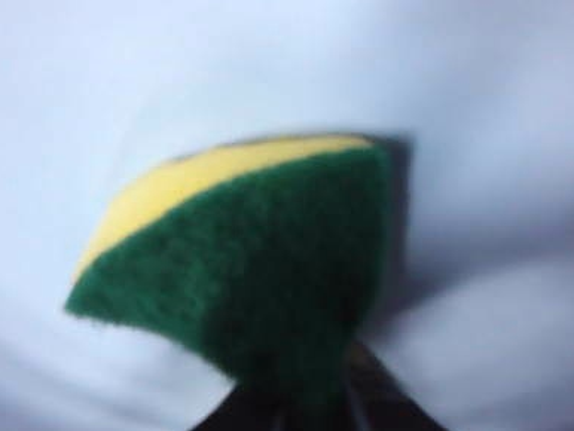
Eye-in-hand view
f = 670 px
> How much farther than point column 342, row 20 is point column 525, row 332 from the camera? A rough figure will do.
around 3 centimeters
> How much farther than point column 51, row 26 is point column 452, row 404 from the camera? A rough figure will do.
around 4 centimeters
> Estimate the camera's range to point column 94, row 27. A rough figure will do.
around 12 centimeters
